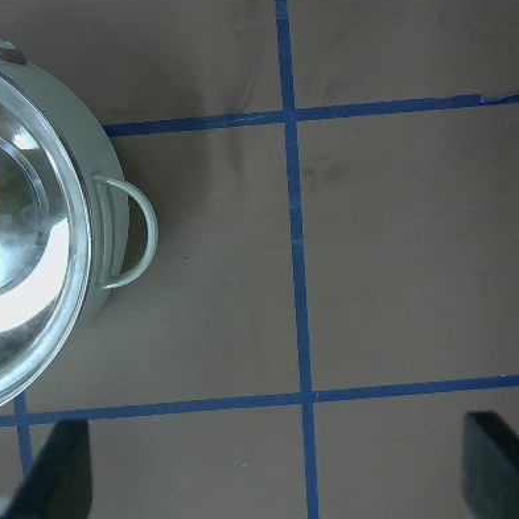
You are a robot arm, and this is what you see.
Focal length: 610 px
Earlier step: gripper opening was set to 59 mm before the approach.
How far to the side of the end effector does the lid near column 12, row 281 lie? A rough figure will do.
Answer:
15 centimeters left
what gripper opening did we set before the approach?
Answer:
59 mm
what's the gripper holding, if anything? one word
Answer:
nothing
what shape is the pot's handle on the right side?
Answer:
a curved loop
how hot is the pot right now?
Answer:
can't tell from a photo
